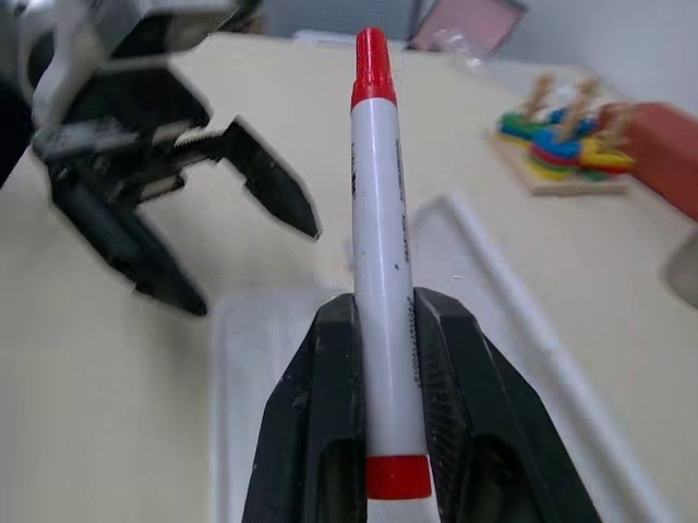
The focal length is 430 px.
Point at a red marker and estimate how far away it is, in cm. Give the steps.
Position in the image: (378, 262)
Edges: (354, 270), (411, 267)
Size in pixels = √((411 - 354)² + (270 - 267)²) = 57 px
True size ≈ 1.3 cm
Depth = focal length × true size / size in pixels = 430 × 1.3 / 57 = 9.8 cm
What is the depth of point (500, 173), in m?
0.470
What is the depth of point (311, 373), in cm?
7.0
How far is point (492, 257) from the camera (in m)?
0.188
